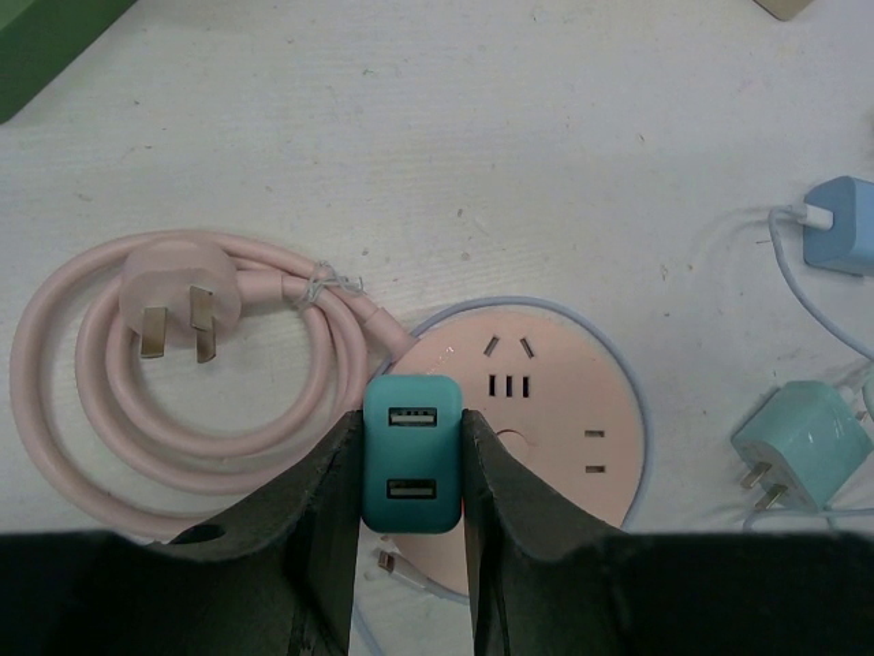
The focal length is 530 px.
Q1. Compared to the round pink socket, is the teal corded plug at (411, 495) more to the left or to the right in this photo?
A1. left

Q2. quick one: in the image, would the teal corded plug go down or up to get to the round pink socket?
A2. up

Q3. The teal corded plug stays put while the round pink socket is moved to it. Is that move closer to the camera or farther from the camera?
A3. closer

